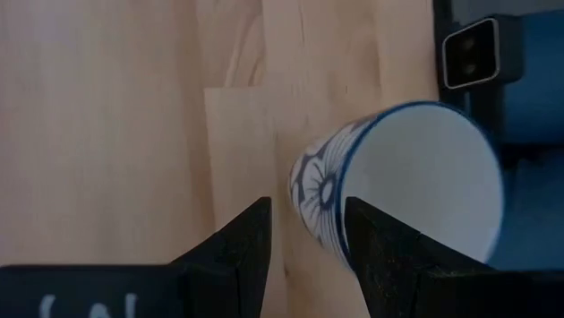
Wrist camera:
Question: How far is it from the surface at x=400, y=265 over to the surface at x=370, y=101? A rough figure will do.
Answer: 19 cm

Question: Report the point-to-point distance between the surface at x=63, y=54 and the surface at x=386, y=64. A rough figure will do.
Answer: 23 cm

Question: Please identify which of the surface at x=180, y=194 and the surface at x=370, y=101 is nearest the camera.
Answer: The surface at x=180, y=194

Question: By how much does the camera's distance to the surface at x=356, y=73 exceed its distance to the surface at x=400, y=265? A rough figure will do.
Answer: 16 cm

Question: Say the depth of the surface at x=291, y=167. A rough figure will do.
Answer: 21 cm

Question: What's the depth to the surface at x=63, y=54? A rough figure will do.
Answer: 18 cm

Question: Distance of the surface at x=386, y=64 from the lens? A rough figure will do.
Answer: 24 cm

